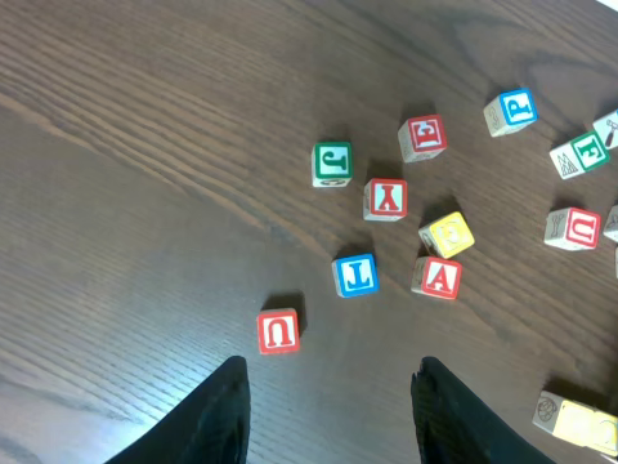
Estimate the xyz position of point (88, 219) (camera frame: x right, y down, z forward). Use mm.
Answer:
(-182, -10, 353)

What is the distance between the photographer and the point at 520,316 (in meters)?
0.366

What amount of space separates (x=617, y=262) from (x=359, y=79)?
295mm

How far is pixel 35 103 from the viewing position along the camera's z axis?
14.20 inches

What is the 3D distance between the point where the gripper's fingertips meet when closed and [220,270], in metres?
0.271

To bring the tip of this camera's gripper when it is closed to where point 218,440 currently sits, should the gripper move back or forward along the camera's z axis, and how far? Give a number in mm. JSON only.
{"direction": "back", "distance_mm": 22}

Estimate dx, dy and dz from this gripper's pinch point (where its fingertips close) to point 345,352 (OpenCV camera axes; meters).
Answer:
(0.028, 0.068, 0.259)

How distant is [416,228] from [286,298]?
130 millimetres

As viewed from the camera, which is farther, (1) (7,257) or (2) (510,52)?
(2) (510,52)

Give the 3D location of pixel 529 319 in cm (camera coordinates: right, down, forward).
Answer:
(19.9, 7.8, 36.7)

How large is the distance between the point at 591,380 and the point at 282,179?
332mm

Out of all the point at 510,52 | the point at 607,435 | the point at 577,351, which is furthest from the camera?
the point at 510,52

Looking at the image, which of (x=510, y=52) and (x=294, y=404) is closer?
(x=294, y=404)

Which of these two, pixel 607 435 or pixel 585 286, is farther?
pixel 585 286

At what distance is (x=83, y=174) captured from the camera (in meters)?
0.357

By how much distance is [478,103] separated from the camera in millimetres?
385

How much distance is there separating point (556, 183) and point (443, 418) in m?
0.383

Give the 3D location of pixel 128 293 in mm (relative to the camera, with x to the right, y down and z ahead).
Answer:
(-148, 50, 349)

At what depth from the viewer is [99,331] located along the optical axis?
13.55 inches

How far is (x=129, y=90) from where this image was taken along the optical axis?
367 millimetres

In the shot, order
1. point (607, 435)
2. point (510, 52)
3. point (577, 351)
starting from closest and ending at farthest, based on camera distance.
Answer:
point (607, 435) < point (577, 351) < point (510, 52)

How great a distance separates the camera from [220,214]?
1.181 feet

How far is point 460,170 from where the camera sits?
1.237 ft

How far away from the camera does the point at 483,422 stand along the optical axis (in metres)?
0.064

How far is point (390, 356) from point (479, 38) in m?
0.310

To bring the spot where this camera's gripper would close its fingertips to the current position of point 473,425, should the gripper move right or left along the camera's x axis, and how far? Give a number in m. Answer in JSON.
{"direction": "right", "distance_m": 0.021}
